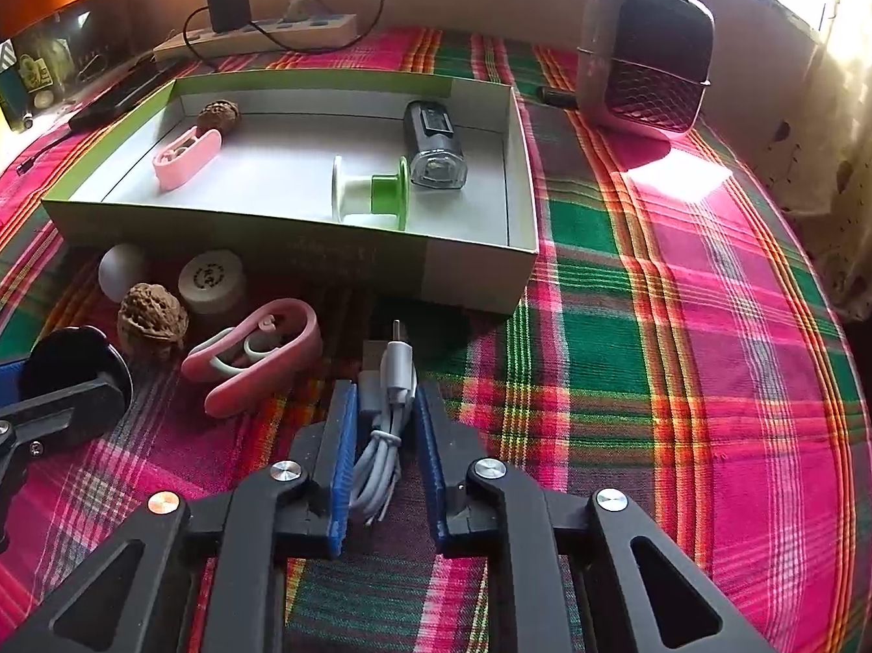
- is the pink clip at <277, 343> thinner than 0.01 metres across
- no
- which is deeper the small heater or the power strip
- the power strip
